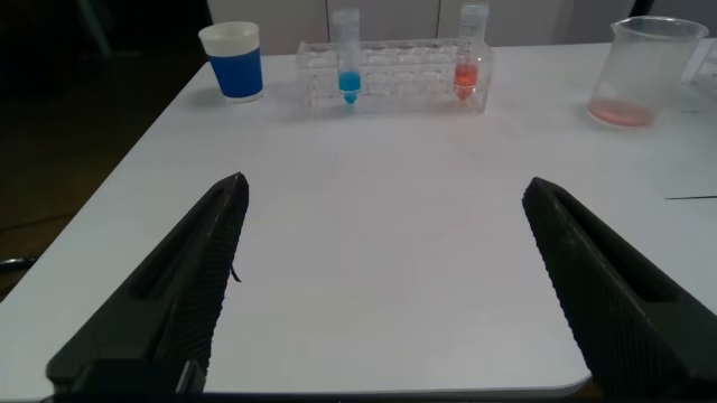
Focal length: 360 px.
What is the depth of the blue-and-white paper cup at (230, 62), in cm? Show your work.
Actual span ~ 10.6 cm
Opposite edges: (227, 23), (234, 101)
Span in the image = sqrt((234 - 227)**2 + (101 - 23)**2) = 78 px
Distance from the camera = focal length * actual span / span in the image = 360 * 10.6 / 78 = 48.9 cm
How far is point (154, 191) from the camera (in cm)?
36.9
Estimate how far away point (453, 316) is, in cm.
25.0
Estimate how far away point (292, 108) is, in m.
0.495
